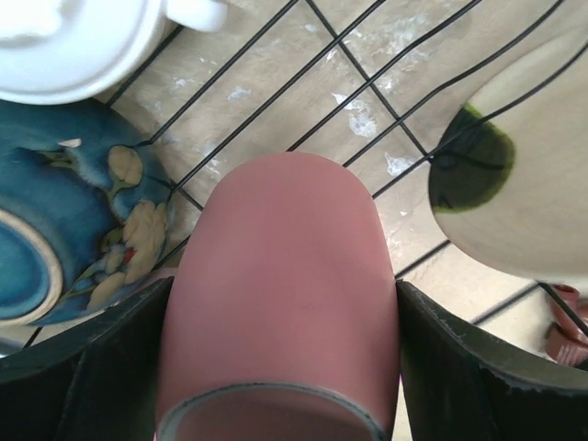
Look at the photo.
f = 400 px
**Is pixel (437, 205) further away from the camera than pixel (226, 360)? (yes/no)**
yes

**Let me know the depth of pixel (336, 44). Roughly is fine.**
8 in

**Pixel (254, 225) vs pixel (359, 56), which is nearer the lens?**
pixel (254, 225)

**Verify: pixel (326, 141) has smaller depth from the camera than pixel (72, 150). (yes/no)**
no

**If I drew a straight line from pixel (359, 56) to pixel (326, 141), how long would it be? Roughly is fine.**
2 in

